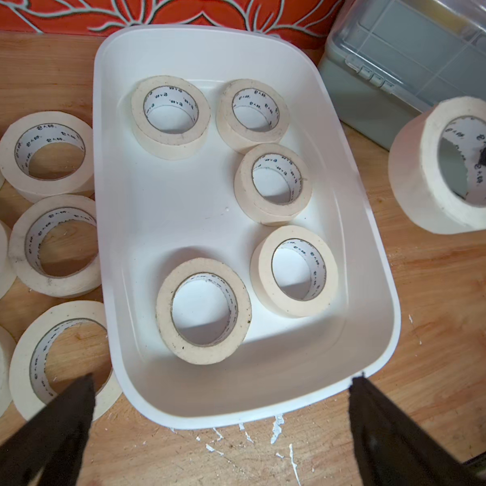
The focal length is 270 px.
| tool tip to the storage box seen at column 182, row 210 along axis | 304mm |
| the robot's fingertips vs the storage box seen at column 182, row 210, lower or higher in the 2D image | lower |
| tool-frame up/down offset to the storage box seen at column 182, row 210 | down by 60mm |
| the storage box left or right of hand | left |
